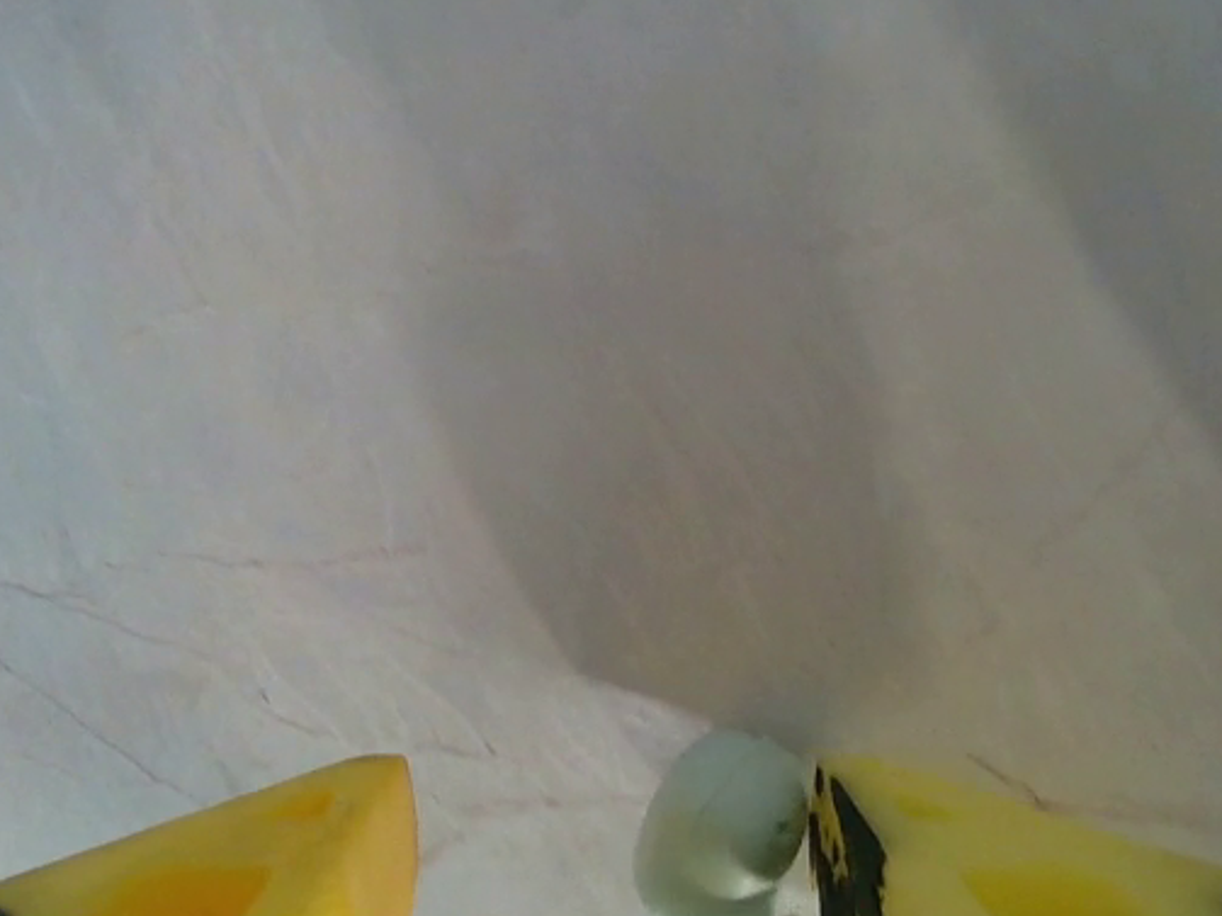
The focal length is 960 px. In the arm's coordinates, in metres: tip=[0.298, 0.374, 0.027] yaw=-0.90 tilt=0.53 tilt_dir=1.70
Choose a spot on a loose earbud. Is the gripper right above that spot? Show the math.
Loose earbud: pixel (725, 844)
Going straight down, the gripper lands at: (661, 749)
Error right in the picture: about 0.010 m
Error up in the picture: about -0.005 m
Picture right, in the arm's axes = (cos(yaw), sin(yaw)) = (cos(-0.90), sin(-0.90)) = (0.622, -0.783)
Picture up, in the arm's axes = (-sin(yaw), cos(yaw)) = (0.783, 0.622)
Move = error right * picture right + error up * picture up = 0.010 * (0.622, -0.783) + (-0.005) * (0.783, 0.622) = (0.002, -0.011) m
New position = tip + move = (0.298, 0.374) + (0.002, -0.011) = (0.300, 0.363) m
Distance to move = sqrt(0.002^2 + (-0.011)^2) = 0.011 m
Lined up (within 0.02 m)? 0.011 < 0.02, so yes
